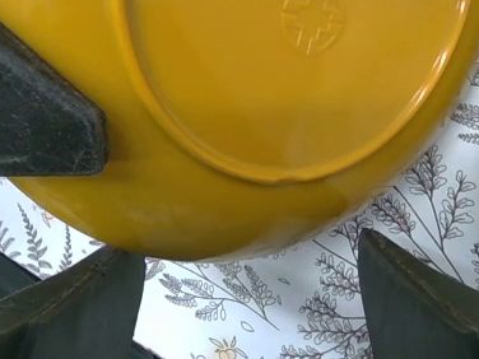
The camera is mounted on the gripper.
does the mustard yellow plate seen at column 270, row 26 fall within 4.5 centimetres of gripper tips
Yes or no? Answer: no
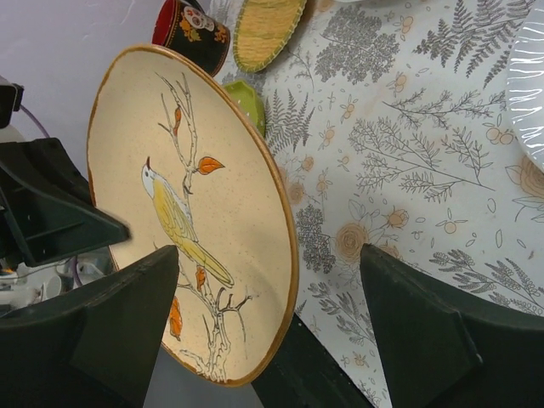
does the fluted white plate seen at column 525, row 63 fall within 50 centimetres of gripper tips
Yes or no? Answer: yes
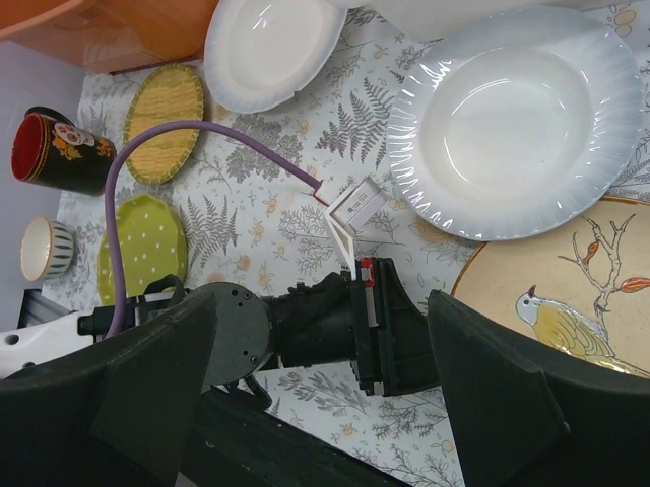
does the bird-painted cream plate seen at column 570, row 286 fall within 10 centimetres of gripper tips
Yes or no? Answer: no
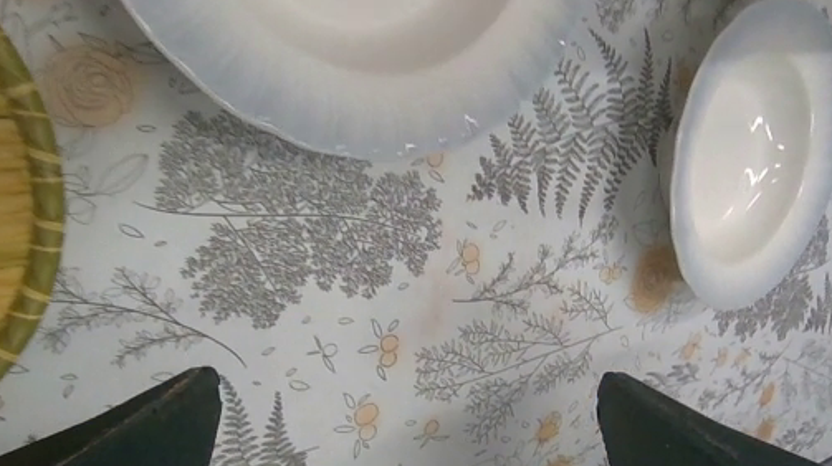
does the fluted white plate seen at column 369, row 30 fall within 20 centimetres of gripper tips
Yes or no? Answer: yes
